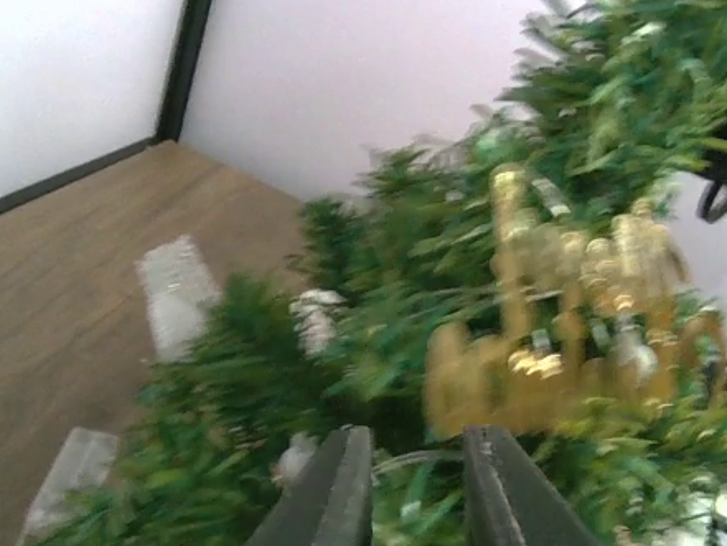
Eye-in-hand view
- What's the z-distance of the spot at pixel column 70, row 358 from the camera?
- 55.6 cm
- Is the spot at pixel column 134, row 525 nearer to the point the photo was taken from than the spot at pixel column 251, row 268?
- yes
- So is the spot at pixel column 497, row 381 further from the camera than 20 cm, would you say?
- no
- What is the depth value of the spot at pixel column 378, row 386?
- 16.1 cm
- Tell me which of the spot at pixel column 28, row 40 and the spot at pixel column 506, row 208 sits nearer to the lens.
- the spot at pixel column 506, row 208
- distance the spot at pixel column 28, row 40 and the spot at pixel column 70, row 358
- 33.5 cm
